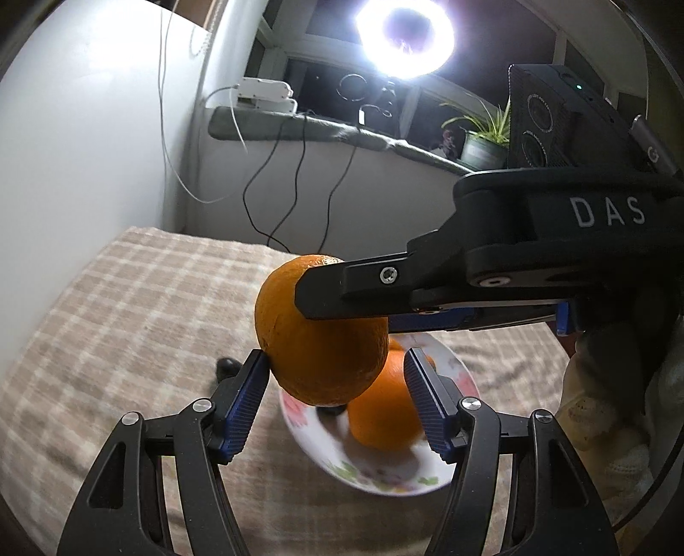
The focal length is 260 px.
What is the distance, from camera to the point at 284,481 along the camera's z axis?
0.459 ft

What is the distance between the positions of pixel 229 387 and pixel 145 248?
331 mm

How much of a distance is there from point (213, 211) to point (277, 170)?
0.196m

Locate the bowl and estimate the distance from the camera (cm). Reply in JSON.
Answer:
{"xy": [380, 475], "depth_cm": 13.9}

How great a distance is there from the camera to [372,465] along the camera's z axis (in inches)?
5.85

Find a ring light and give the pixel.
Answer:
(404, 31)

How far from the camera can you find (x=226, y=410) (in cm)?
7.1

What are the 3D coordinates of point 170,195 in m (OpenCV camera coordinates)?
(-0.381, -0.203, 0.490)

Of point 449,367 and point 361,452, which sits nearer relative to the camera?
point 361,452

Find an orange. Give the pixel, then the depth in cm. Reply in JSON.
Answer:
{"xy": [380, 415], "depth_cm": 14.8}

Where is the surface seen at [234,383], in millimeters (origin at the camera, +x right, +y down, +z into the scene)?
(-38, 36, 86)

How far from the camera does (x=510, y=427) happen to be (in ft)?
0.203

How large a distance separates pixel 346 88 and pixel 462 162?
82.5 cm

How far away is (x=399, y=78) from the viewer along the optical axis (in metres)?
0.555

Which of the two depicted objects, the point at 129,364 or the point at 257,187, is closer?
the point at 129,364

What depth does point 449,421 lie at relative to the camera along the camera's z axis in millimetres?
69

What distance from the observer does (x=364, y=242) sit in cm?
68.0

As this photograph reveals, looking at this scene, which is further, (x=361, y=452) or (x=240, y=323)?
(x=240, y=323)

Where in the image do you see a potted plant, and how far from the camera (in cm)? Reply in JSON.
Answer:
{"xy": [483, 137], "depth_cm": 56.1}

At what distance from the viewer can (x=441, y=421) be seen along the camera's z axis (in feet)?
0.231

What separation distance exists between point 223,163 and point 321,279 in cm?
57.8
